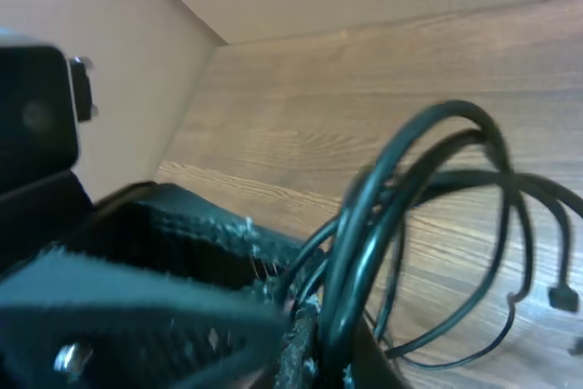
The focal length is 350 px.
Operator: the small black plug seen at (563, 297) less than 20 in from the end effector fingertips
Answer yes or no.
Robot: yes
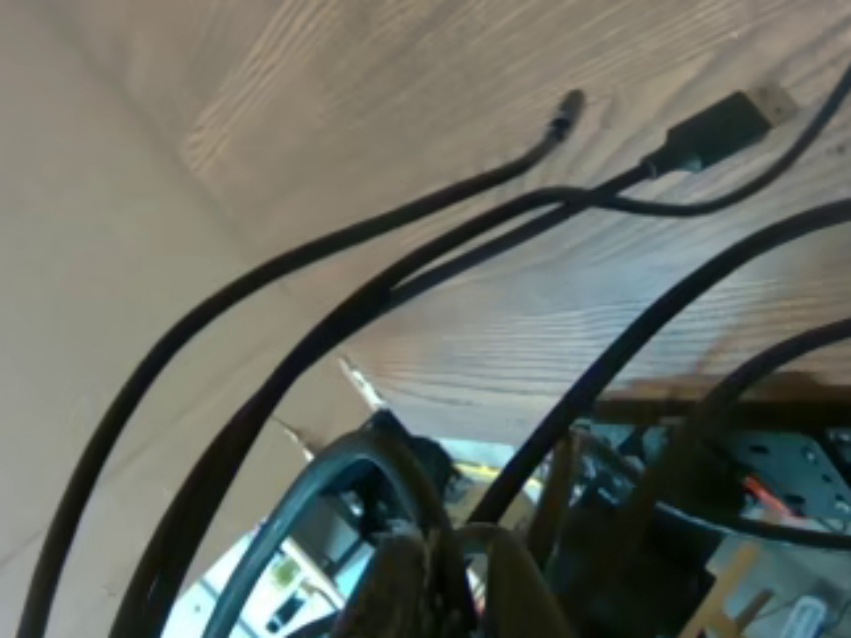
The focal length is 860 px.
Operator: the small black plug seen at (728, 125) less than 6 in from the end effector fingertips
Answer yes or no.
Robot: no
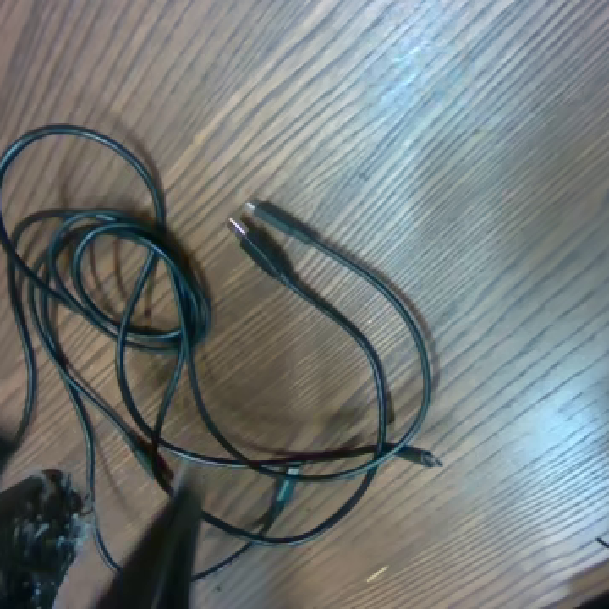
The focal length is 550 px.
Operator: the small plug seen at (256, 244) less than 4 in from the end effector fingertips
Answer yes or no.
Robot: no
